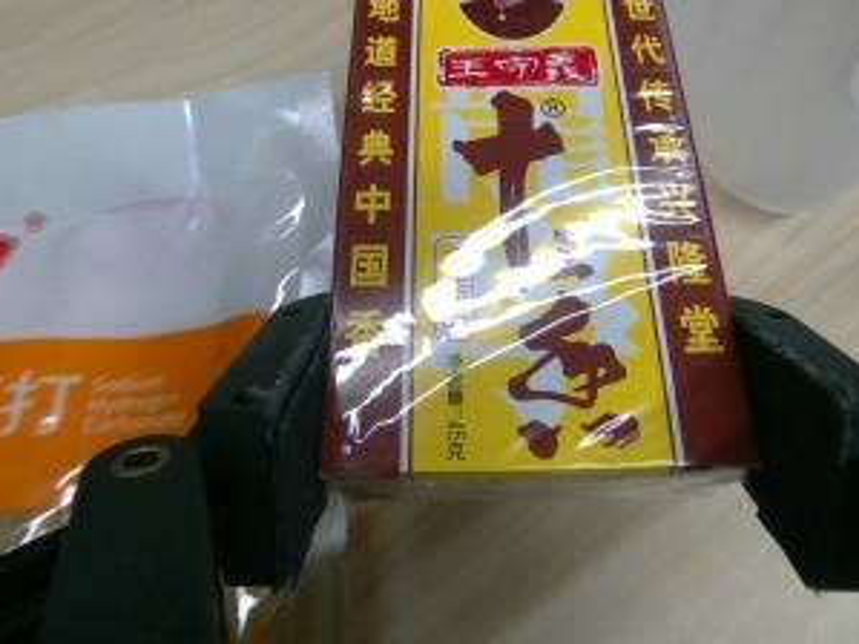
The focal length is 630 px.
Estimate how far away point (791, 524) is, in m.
0.076
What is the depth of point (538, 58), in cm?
10.0
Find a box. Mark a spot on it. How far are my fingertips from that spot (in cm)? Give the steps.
Where the fingertips would meet: at (524, 340), depth ≈ 11.4 cm
Box: at (535, 366), depth ≈ 8.1 cm
Forward = object depth − fingertip depth = 8.1 − 11.4 = -3.3 cm
Right of the fingertips ≈ -0.1 cm
Down from the fingertips ≈ 0.1 cm
Total distance = √(forward² + right² + down²) = √((-3.3)² + (-0.1)² + 0.1²) = 3.3 cm
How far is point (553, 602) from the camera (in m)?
0.136
